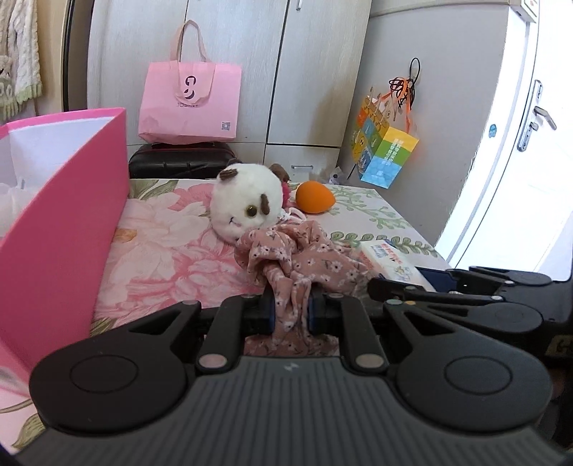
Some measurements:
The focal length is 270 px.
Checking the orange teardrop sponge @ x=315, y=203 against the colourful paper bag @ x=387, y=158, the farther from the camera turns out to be the colourful paper bag.
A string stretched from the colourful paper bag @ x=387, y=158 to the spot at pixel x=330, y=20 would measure 598 mm.
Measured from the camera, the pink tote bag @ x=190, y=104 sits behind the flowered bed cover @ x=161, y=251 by 495 mm.
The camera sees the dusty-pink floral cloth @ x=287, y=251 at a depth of 134 mm.
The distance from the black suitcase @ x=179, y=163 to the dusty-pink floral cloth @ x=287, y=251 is 706 mm.
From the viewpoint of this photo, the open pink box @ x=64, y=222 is 121 mm away.
